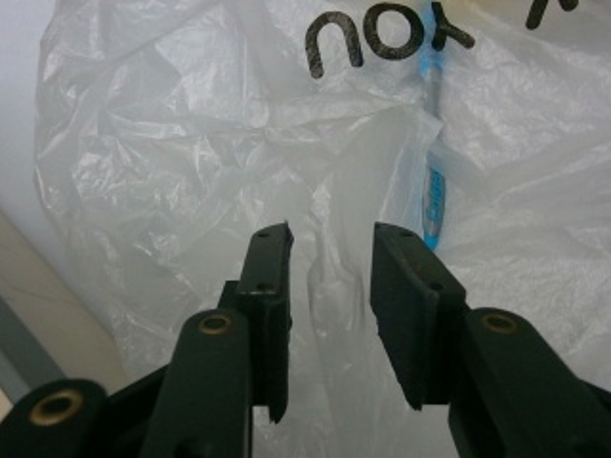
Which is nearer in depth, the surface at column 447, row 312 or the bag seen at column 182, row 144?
surface at column 447, row 312
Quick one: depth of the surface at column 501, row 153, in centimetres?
18.1
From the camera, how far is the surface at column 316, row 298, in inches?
6.5
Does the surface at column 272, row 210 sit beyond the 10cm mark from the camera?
Yes.
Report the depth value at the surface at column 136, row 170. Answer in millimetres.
190
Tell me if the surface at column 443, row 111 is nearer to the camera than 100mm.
No.
